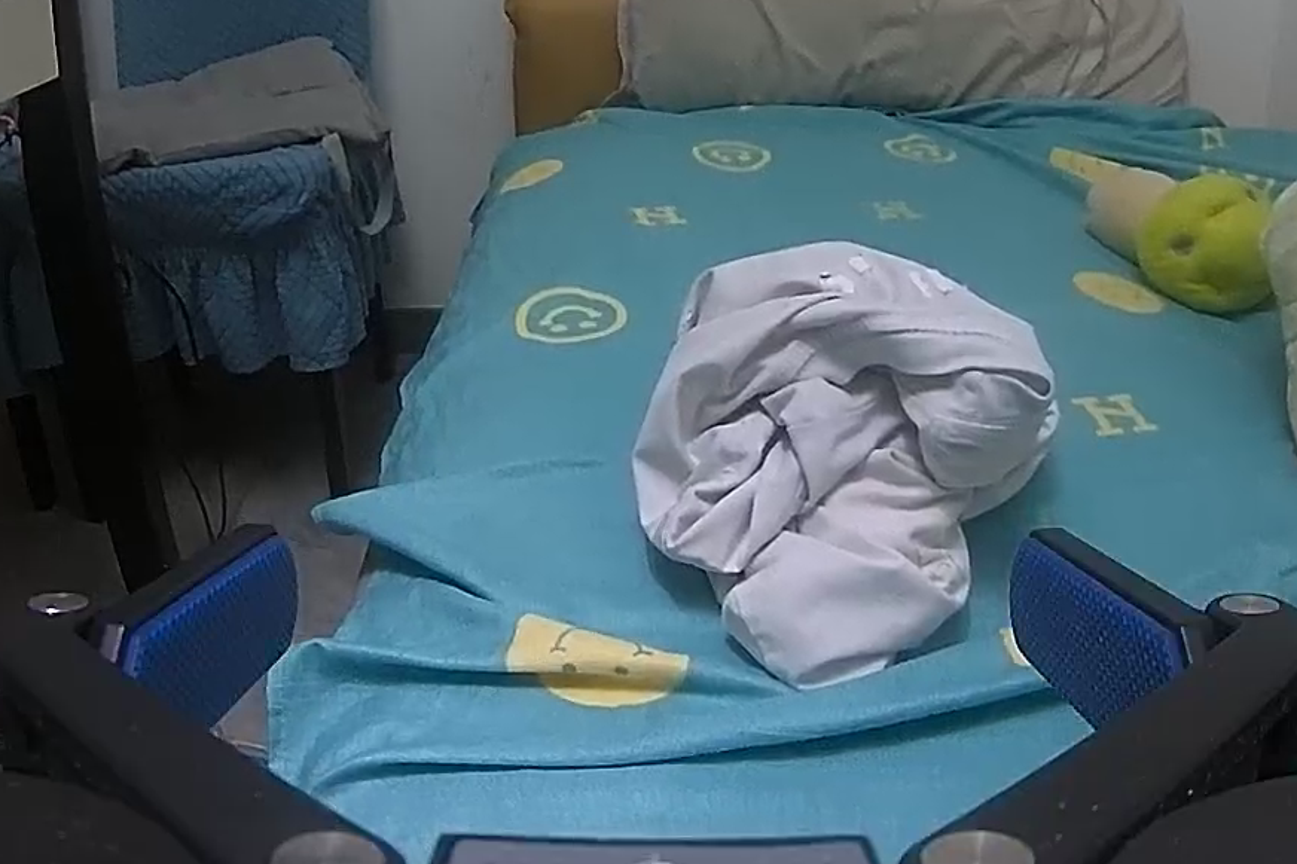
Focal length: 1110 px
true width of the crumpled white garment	15 cm.
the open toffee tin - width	Open toffee tin not visible.
